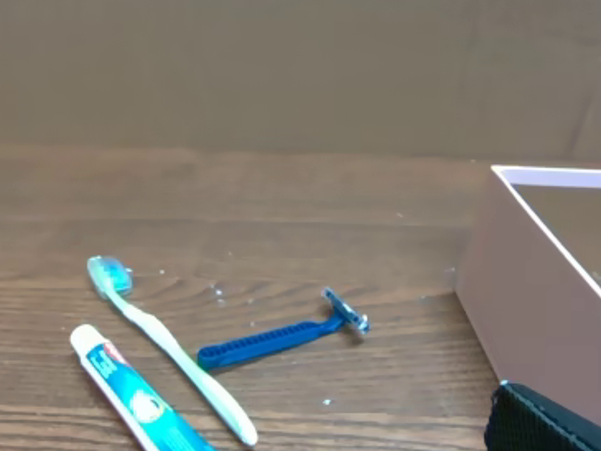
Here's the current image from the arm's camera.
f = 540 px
pixel (593, 385) depth ... 26.4 cm.
Euclidean pixel (422, 204)–pixel (522, 40) ... 21.2 cm.
distance from camera to pixel (89, 395) ... 29.5 cm.
pixel (422, 204) camera depth ... 53.1 cm.
lens-to-pixel (78, 160) distance ... 55.9 cm.
pixel (470, 145) depth estimate ... 64.0 cm.
pixel (522, 40) distance from viewpoint ... 58.1 cm.
